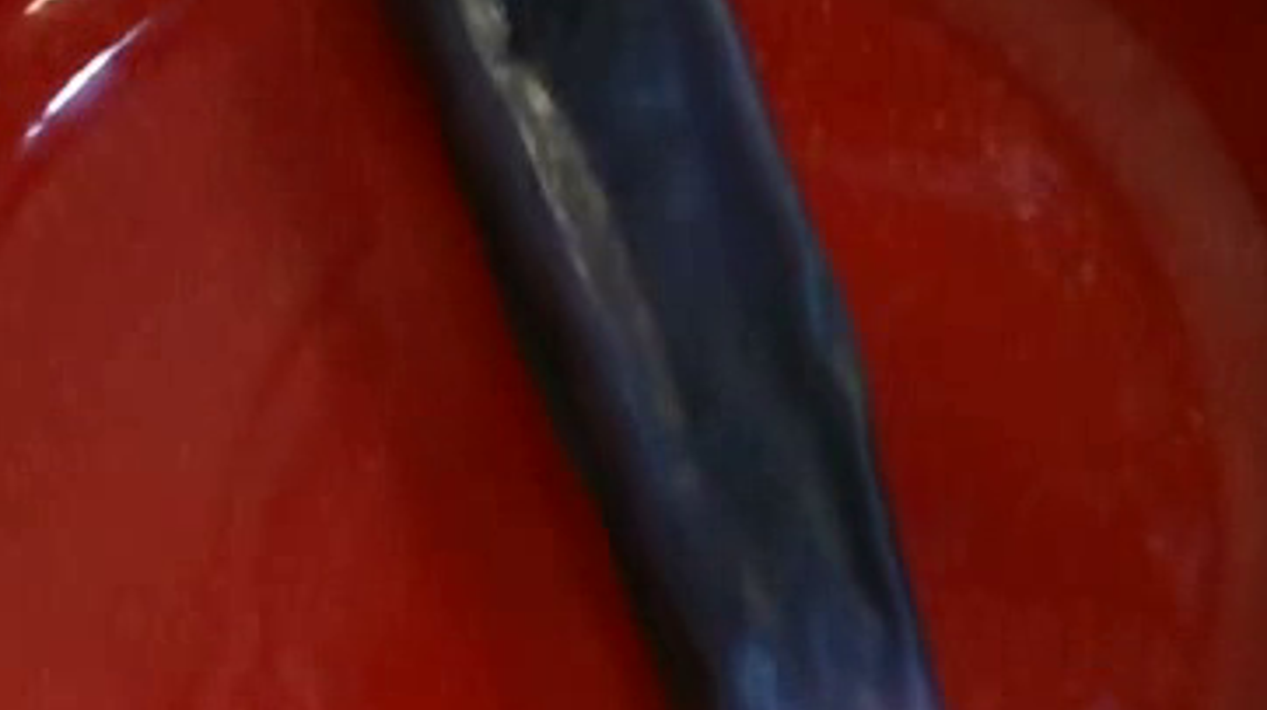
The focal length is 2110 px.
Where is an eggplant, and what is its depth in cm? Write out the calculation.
Position in the image: (659, 267)
Edges: (607, 523), (869, 424)
Size in pixels = sqrt((869 - 607)**2 + (523 - 424)**2) = 280 px
True size ~ 3.4 cm
Depth = focal length * true size / size in pixels = 2110 * 3.4 / 280 = 25.6 cm
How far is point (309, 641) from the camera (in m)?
0.29
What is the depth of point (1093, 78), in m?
0.30
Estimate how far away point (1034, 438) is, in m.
0.29
